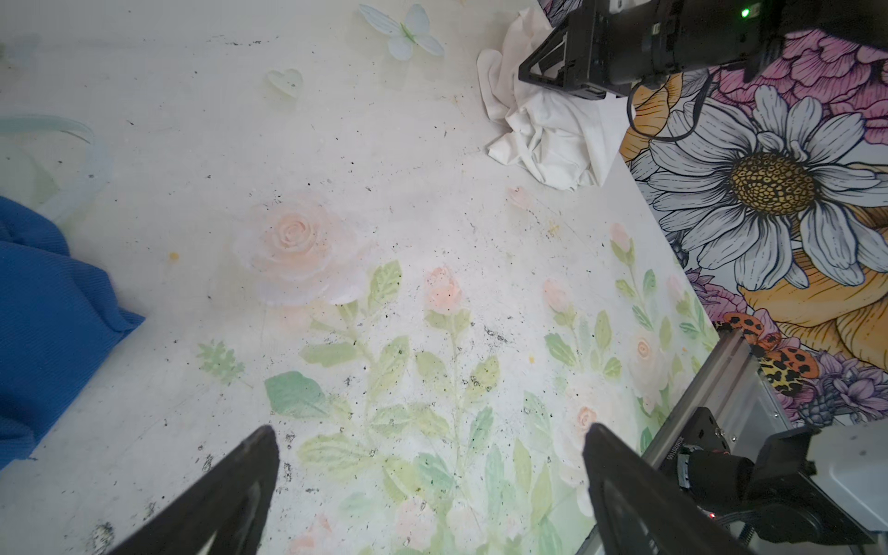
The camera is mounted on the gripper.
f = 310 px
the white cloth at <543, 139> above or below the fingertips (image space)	above
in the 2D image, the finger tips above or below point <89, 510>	above
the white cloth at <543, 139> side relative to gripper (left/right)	right
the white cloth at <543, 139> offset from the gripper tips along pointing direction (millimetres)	411
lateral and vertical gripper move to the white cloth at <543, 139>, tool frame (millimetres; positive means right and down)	[162, -41]
